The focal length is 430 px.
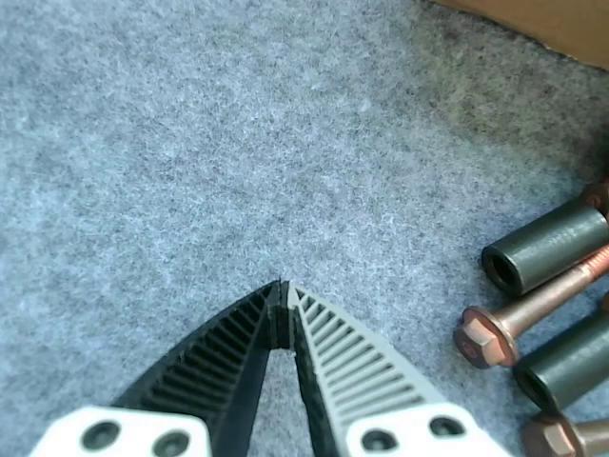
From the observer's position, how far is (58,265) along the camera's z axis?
126 millimetres

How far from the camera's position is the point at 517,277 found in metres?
0.127

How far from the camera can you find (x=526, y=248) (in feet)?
0.420

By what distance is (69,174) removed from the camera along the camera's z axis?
12.8 centimetres

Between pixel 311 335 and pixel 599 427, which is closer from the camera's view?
pixel 311 335

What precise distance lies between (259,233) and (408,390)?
0.068 metres

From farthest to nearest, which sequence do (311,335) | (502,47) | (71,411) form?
(502,47) > (71,411) > (311,335)

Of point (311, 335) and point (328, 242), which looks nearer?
point (311, 335)

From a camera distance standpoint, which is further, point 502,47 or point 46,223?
point 502,47

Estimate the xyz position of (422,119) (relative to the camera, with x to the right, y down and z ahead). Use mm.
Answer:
(39, -36, 142)

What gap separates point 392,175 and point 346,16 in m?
0.054

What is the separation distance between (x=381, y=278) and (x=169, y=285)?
2.59 inches

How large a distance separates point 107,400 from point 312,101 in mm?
109

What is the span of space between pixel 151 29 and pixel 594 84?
0.491 ft

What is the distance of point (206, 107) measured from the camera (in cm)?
13.4

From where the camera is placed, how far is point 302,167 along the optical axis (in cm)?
13.7

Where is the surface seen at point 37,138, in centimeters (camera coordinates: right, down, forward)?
(-7.9, -2.7, 12.7)

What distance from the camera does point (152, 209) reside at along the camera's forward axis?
130mm

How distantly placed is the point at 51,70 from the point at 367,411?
0.129 metres

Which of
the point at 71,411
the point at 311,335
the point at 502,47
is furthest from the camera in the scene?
the point at 502,47

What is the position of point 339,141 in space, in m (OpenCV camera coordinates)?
(0.011, -0.028, 0.138)

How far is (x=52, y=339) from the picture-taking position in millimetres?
124

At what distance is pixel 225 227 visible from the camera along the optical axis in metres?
0.133
